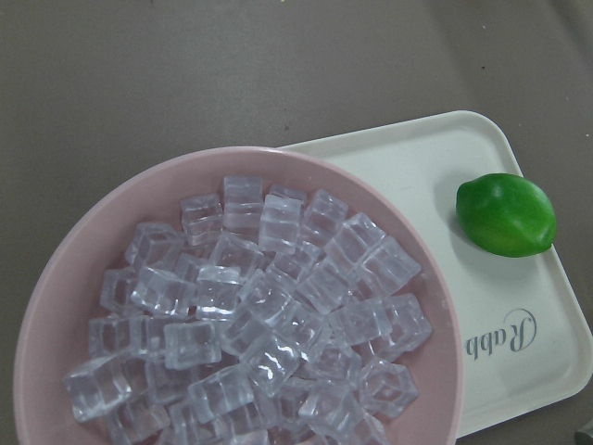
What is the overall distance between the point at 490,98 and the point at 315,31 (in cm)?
15.9

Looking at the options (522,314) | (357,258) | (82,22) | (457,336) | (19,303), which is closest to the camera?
(457,336)

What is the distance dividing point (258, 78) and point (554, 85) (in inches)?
10.18

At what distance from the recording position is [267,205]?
0.23 m

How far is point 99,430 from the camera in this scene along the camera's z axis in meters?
0.21

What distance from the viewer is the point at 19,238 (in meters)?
0.29

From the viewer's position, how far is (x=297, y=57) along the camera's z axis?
1.157 ft

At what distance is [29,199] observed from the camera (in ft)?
0.97

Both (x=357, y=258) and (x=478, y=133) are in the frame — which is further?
(x=478, y=133)

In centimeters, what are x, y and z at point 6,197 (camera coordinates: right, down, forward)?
(-20.2, -1.6, 29.5)

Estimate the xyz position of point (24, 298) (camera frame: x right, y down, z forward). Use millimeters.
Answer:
(-178, 51, 279)

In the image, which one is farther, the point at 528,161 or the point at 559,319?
the point at 528,161

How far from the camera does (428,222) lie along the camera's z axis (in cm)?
32.4

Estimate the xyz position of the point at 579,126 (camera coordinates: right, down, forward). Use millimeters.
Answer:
(241, -81, 366)

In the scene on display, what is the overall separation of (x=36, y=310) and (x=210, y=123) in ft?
0.60

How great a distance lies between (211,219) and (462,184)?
0.603 feet

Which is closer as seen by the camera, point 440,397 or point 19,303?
point 440,397

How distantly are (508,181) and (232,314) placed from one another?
0.20 meters

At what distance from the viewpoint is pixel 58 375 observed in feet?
0.68

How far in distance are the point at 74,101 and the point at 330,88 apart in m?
0.20

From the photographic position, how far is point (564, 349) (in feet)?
1.01

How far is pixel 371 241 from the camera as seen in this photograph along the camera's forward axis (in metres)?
0.23

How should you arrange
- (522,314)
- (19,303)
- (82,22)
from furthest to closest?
1. (82,22)
2. (522,314)
3. (19,303)
